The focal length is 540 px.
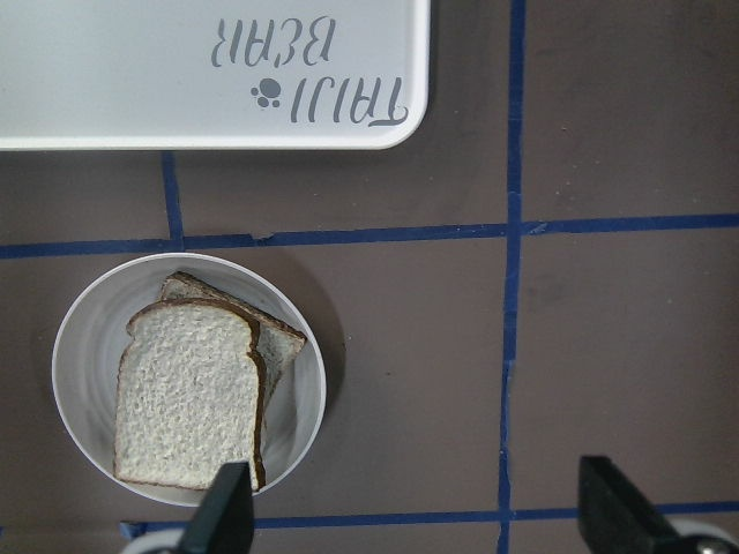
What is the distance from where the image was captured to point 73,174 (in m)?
0.38

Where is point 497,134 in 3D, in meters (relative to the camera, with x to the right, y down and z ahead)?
(0.087, -0.099, 0.372)

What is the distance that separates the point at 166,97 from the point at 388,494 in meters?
0.34

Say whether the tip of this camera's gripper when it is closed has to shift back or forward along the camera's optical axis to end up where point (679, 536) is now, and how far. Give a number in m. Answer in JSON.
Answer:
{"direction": "back", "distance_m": 0.051}

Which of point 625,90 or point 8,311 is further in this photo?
point 8,311

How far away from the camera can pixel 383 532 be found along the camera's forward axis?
0.45 m

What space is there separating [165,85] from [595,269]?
33.0cm

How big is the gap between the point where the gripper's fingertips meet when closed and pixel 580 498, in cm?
4.7

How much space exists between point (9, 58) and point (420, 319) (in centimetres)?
33.9

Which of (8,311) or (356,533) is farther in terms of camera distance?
(356,533)

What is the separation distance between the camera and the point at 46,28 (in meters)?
0.36

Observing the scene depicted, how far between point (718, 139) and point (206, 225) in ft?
1.20

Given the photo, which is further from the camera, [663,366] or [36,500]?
[36,500]

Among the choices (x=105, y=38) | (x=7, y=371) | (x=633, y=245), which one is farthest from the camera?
(x=7, y=371)

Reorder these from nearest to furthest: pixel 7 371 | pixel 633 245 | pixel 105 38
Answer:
1. pixel 105 38
2. pixel 633 245
3. pixel 7 371

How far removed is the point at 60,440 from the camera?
0.43 metres

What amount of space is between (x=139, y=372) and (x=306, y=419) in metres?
0.12

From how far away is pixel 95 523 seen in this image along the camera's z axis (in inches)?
17.63

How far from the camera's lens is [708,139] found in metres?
0.37

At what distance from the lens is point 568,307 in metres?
0.40

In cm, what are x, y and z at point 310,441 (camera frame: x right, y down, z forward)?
(-4.6, 12.1, 39.6)

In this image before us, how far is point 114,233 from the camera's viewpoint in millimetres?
392

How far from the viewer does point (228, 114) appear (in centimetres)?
37.0

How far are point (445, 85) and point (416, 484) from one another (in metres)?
0.31

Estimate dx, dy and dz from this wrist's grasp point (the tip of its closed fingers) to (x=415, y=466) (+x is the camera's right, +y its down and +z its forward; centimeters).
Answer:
(2.3, 9.5, 27.2)

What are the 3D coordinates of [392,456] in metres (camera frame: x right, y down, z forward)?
(0.016, 0.144, 0.430)

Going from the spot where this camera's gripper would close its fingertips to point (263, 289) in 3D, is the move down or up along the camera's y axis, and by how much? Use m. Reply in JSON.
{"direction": "up", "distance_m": 0.049}
